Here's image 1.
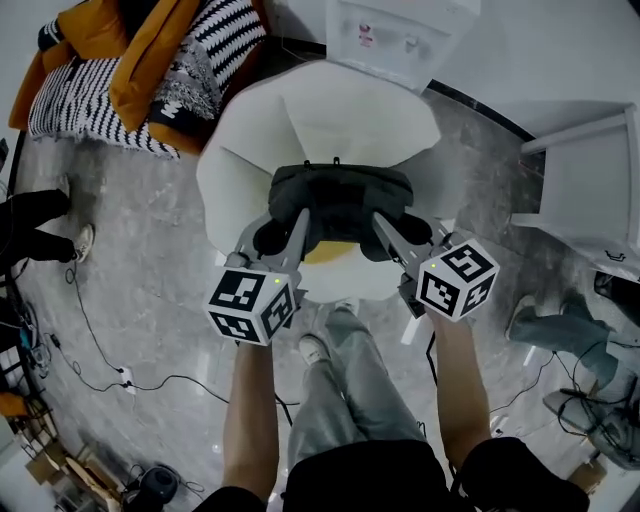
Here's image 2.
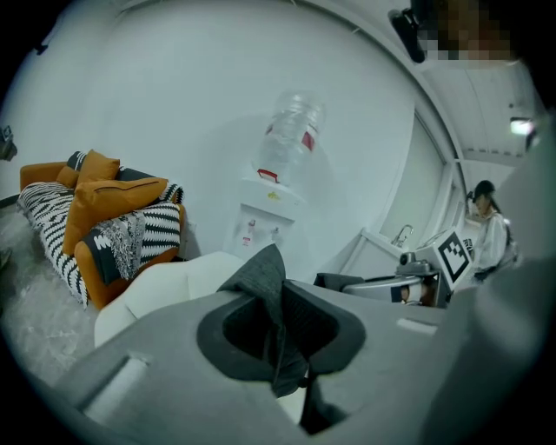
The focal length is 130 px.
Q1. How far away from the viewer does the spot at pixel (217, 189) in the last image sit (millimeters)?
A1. 777

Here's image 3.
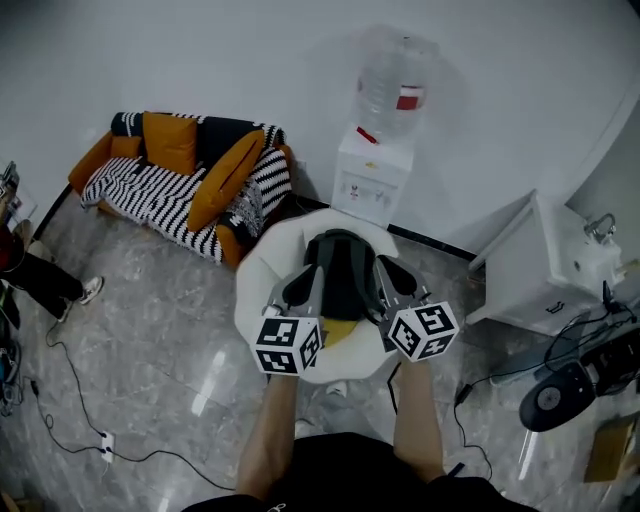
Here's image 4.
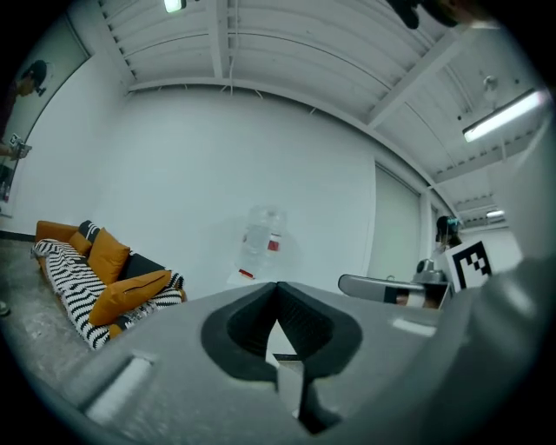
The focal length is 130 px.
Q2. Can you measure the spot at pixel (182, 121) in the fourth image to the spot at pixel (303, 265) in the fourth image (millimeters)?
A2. 1956

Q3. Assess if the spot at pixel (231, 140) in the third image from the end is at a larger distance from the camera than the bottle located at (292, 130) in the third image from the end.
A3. yep

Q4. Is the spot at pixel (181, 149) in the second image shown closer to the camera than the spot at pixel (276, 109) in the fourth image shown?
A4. yep

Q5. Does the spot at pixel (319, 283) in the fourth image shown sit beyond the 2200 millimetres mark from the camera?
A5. nope

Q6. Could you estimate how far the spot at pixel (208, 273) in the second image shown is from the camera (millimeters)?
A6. 430

